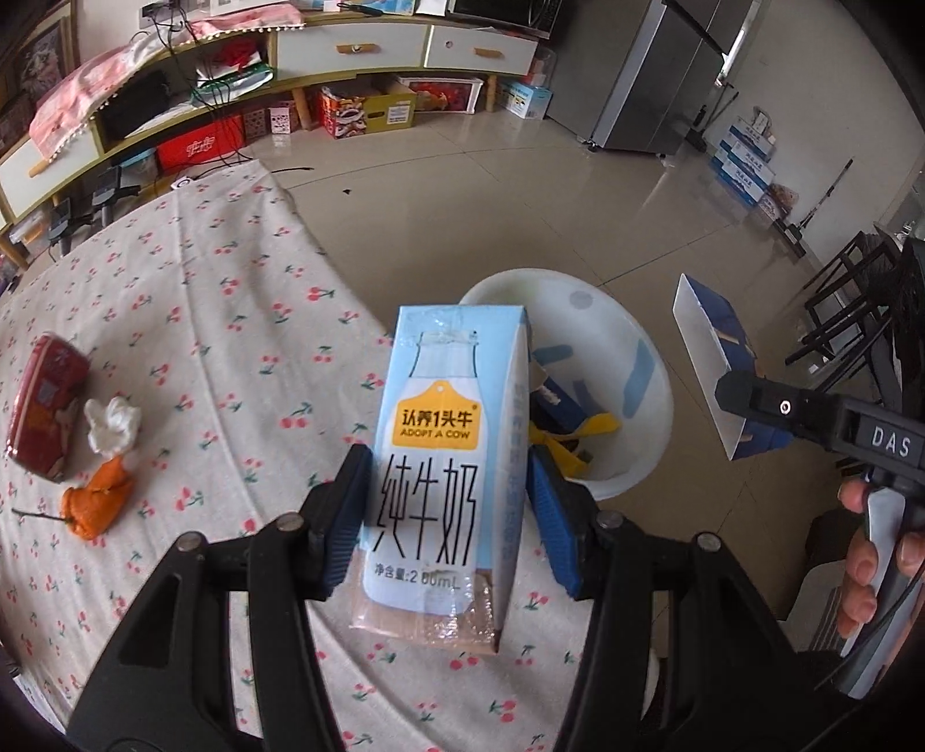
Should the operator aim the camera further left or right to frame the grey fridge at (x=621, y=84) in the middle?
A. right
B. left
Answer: A
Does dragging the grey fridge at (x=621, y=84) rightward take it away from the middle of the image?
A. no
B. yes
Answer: B
